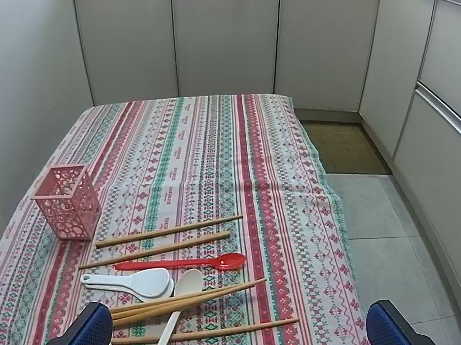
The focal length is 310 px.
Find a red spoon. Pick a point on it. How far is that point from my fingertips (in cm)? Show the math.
Where the fingertips would meet: pixel (243, 300), depth ~ 12.9 cm
Red spoon: pixel (229, 260), depth ~ 43.0 cm
Ahead = object depth - fingertip depth = 43.0 - 12.9 = 30.1 cm
Right of the fingertips ~ -1.8 cm
Down from the fingertips ~ 2.6 cm
Straight-line distance = sqrt(ahead**2 + right**2 + down**2) = sqrt(30.1**2 + (-1.8)**2 + 2.6**2) = 30.3 cm
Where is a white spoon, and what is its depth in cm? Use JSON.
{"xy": [191, 283], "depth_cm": 39.4}
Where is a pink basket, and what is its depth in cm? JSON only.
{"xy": [65, 198], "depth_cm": 37.7}
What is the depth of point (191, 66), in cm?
113.0
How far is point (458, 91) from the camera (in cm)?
60.8
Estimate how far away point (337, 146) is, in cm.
124.0
